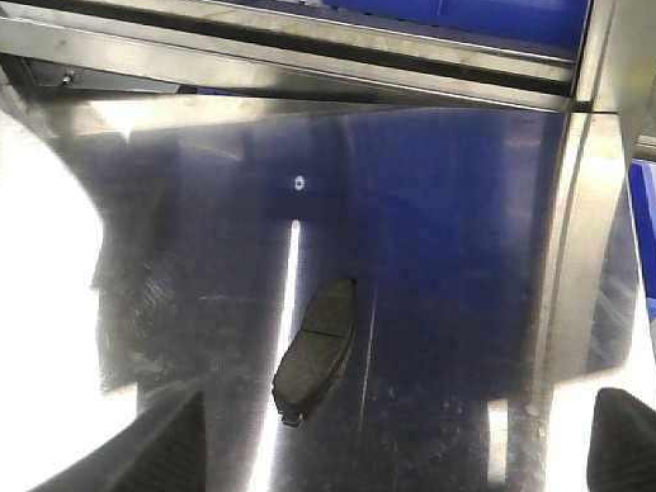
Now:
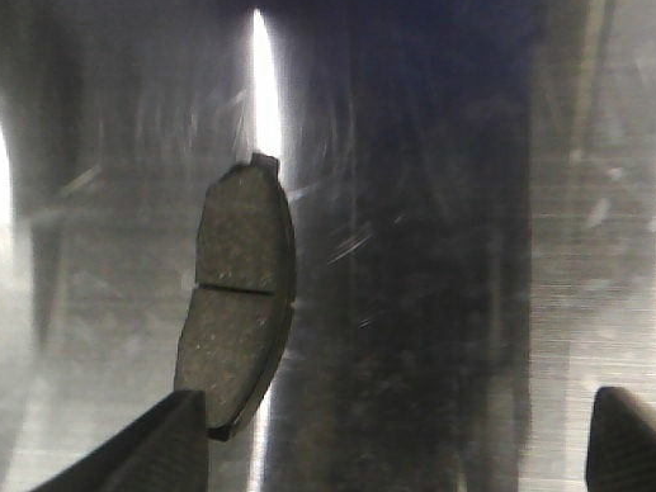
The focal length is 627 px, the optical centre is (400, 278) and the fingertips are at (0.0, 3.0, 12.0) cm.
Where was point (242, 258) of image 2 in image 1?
[330, 318]
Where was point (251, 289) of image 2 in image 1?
[331, 333]
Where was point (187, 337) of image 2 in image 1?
[288, 355]
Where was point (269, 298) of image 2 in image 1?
[343, 337]
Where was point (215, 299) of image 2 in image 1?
[309, 337]
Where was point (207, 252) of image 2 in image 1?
[311, 314]
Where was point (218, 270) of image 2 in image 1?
[315, 323]
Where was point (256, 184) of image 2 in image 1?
[347, 285]
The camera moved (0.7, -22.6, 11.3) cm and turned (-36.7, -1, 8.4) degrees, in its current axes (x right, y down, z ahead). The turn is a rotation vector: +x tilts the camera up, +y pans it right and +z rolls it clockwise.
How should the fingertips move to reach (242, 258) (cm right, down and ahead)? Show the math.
Match in image 1: (330, 318)
Lens distortion: small
Corrected for the turn = (330, 318) rotated by (36.7, 1, -8.4) degrees = (303, -116)
Shift in y = -116 - 258 = -374 px
Pixels from centre = -116 - 278 = -394 px
Depth = (focal length · move down - pixels from centre · move ahead) / shift = (627 · (-22.6) - (-394) · 11.3) / (-374) = (-14170.2 - (-4452.2)) / (-374) = -9718 / (-374) = 26.0 cm
Right of the camera = (x - centre x) · depth / focal length = (242 - 400) · 26.0 / 627 = -6.6 cm
Down from the camera = (y - centre y) · depth / focal length = (258 - 278) · 26.0 / 627 = -0.8 cm
Offset = (right, down, depth) - fingertips = (-6.6, -0.8, 26.0) - (0.0, 3.0, 12.0) = (-6.6, -3.8, 14.0) cm
Between the fingers? no
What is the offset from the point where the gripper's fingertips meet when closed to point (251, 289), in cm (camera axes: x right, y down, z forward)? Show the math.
Match in image 1: (331, 333)
Lens distortion: small
Corrected for the turn = (331, 333) rotated by (36.7, 1, -8.4) degrees = (309, -95)
Shift in y = -95 - 289 = -384 px
Pixels from centre = -95 - 278 = -373 px
Depth = (focal length · move down - pixels from centre · move ahead) / shift = (627 · (-22.6) - (-373) · 11.3) / (-384) = (-14170.2 - (-4214.9)) / (-384) = -9955.3 / (-384) = 25.9 cm
Right of the camera = (x - centre x) · depth / focal length = (251 - 400) · 25.9 / 627 = -6.2 cm
Down from the camera = (y - centre y) · depth / focal length = (289 - 278) · 25.9 / 627 = 0.5 cm
Offset = (right, down, depth) - fingertips = (-6.2, 0.5, 25.9) - (0.0, 3.0, 12.0) = (-6.2, -2.5, 13.9) cm
Between the fingers? no
